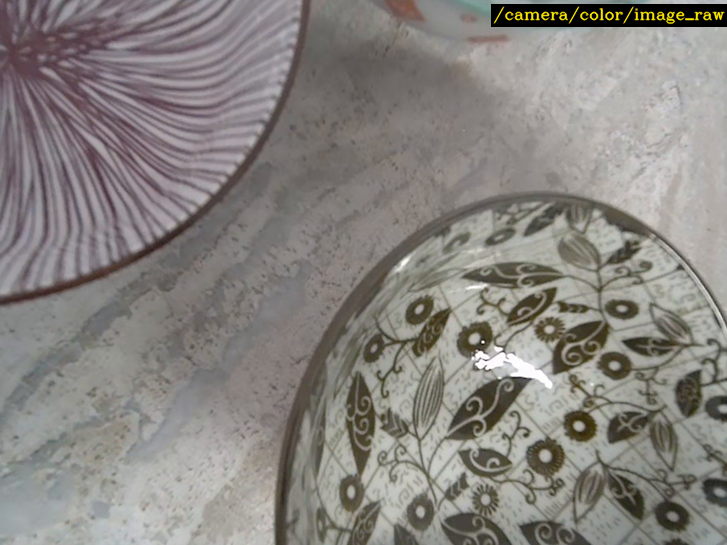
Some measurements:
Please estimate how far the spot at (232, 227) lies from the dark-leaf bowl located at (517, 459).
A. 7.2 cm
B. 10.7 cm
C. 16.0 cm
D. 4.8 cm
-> B
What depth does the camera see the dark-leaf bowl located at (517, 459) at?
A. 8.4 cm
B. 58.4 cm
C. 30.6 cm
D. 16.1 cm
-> D
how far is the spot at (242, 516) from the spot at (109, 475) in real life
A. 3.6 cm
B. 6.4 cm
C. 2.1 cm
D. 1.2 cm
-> A
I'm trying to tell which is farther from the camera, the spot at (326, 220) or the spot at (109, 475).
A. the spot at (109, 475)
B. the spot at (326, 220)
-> B
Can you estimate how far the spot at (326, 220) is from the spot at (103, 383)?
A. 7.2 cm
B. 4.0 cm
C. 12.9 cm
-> A
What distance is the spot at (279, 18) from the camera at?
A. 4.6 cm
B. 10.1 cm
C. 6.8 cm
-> B
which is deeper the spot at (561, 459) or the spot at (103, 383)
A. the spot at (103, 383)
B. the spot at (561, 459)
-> B
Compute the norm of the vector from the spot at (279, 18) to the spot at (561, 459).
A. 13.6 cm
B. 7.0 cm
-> A
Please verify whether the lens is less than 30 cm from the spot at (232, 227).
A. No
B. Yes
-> B
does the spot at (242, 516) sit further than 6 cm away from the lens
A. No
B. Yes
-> B
